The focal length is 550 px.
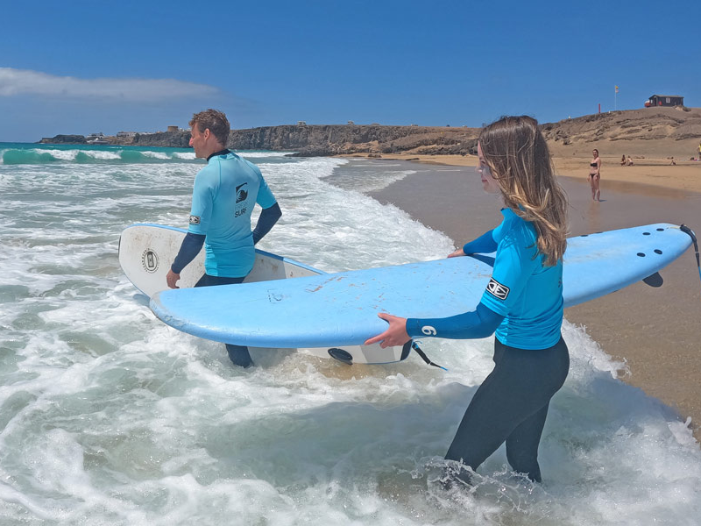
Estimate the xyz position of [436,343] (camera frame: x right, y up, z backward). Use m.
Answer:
(0.65, -0.61, -4.29)

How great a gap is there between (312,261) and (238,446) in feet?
12.5

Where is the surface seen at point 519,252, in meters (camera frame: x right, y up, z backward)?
(0.53, 0.03, -1.79)

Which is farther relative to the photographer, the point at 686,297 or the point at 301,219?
the point at 301,219

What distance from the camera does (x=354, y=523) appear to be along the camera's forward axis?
226 cm

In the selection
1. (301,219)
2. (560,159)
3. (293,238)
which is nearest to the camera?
(293,238)

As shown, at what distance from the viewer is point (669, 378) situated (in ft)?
11.9

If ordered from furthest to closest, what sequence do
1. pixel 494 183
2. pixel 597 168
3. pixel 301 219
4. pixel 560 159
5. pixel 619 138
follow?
pixel 619 138, pixel 560 159, pixel 597 168, pixel 301 219, pixel 494 183

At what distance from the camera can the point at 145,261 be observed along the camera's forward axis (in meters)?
4.65

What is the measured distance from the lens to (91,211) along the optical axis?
10.1 m

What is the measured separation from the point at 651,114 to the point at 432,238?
5736 cm

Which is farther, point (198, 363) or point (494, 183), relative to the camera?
point (198, 363)

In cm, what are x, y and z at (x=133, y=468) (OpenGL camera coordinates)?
(-103, -97, -256)

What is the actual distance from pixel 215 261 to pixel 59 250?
4.21 metres

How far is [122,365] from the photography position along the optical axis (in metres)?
3.64

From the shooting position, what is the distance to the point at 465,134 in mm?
73643

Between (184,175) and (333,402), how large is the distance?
68.0 feet

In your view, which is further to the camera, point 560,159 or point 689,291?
point 560,159

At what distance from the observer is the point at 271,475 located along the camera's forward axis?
2.58m

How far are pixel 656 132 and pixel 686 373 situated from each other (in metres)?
47.5

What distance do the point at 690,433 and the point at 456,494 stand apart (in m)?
1.46

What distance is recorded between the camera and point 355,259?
22.2 ft

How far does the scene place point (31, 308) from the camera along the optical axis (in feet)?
14.9
